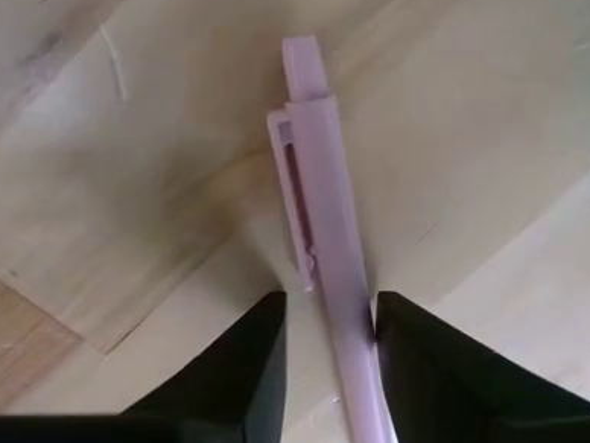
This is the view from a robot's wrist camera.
For this image, determine the depth of the pale pink pen at (326,213). No need to be exact. Spell it out.
Answer: one hundred five millimetres
Give the depth of the spot at pixel (572,242) relative to the camera. No need to be exact. Spell it out.
Answer: one hundred twenty-one millimetres
From where this photo was taken, how far away is the spot at pixel (339,329)? No need to be exact. Spell it out.
Answer: one hundred sixteen millimetres
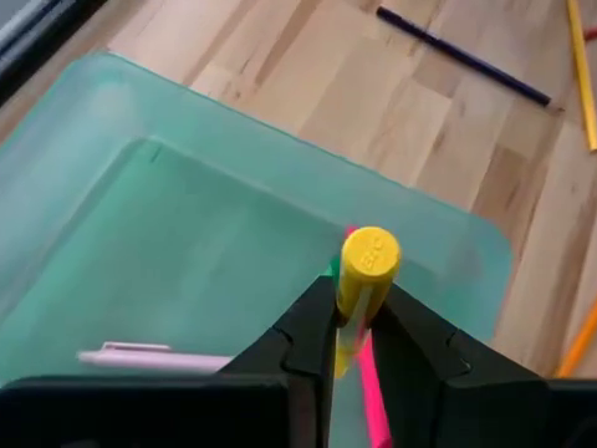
For this image, determine the depth of the pale pink-white pen at (154,359). No need to be exact. Spell it out.
Answer: two hundred twenty-eight millimetres
Give the depth of the spot at pixel (488,401) relative to the camera. No need to be exact. Spell it out.
Answer: forty-six millimetres
From where this photo was taken, how far away is the yellow pen at (363,276)? No need to be exact. Spell it out.
Answer: seventy-one millimetres
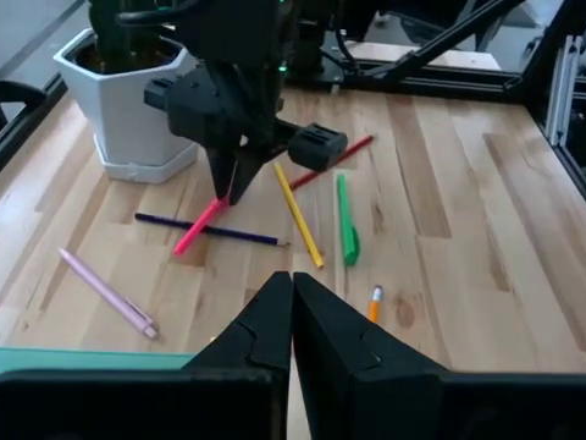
For this image, determine the depth of the white plant pot at (131,116). No need to be exact. Spell it out.
Answer: four hundred one millimetres
Give the depth of the dark blue pencil at (211,229) relative to the camera. No need to be exact. Spell it out.
Answer: four hundred twenty-four millimetres
From where this photo was taken, how far away is the yellow-orange pencil at (298,216)? No need to be exact. Spell it out.
Answer: four hundred forty-eight millimetres
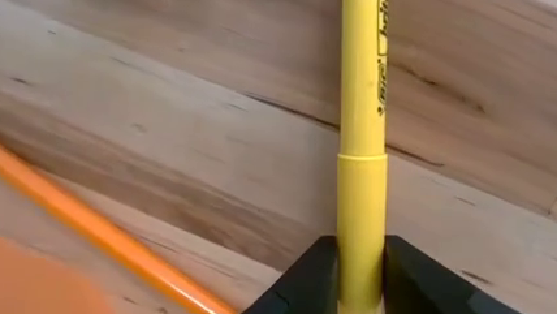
For this image, determine the depth of the spot at pixel (509,57). No need to be exact. Spell it out.
Answer: ninety-two millimetres
Give the depth of the yellow pen at (362,64) relative to the camera. No need to be exact. Spell it out.
Answer: ninety millimetres
From where this photo was taken, how far away is the orange pencil at (86,231)? No need to be exact. Spell it out.
Answer: one hundred twenty-nine millimetres
